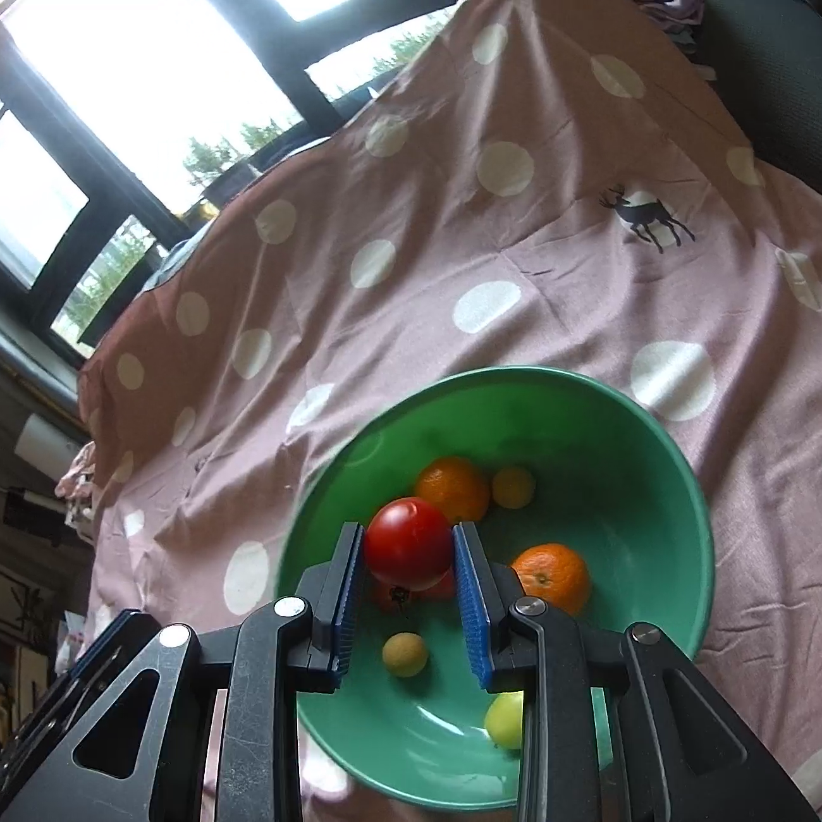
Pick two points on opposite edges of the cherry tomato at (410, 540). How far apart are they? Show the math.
Real size ≈ 2.8 cm
Edges: (398, 586), (421, 499)
Apparent size = sqrt((421 - 398)^2 + (586 - 499)^2) = 90 px
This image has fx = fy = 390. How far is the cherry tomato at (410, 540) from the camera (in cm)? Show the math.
Distance = focal length * real size / apparent size = 390 * 2.8 / 90 = 12.1 cm
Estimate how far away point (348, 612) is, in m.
0.084
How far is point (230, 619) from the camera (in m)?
0.305
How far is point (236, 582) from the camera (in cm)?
32.6
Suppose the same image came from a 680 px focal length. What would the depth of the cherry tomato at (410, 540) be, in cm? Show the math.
Distance = focal length * real size / apparent size = 680 * 2.8 / 90 = 21.2 cm
